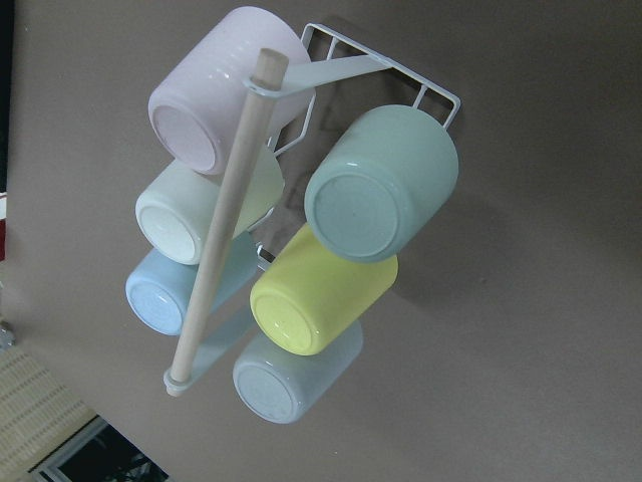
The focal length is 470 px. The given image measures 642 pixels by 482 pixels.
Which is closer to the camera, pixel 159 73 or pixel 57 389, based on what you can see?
pixel 159 73

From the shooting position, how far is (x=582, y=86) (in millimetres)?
303

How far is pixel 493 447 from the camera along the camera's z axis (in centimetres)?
44.1

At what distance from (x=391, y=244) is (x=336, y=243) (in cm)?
2.9

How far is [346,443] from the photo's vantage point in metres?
0.53

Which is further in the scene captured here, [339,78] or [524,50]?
[524,50]

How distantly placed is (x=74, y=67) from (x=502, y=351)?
1.689 feet

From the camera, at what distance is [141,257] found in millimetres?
568

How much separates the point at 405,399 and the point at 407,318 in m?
0.09

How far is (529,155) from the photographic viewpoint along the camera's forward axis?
33.2cm

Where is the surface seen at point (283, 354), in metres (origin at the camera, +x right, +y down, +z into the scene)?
(-0.025, 0.073, 0.307)

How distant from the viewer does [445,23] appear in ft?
1.06

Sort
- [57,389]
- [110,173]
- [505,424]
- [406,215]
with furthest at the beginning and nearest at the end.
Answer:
[57,389] > [110,173] > [505,424] > [406,215]

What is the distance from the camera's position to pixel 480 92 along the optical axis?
33.1 centimetres

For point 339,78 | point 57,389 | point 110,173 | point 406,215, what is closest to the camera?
point 406,215

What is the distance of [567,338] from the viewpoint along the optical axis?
37.0 centimetres

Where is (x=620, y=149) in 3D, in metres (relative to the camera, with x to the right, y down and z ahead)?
(0.197, -0.062, 0.306)

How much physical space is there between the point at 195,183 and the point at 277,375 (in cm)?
13.3

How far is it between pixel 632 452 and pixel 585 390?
66mm

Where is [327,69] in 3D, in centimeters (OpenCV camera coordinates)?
(0.3, -9.9, 26.5)

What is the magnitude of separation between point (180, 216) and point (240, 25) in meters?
0.12

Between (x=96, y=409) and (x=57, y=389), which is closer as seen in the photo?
(x=96, y=409)

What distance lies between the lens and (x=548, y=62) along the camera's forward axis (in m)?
0.31
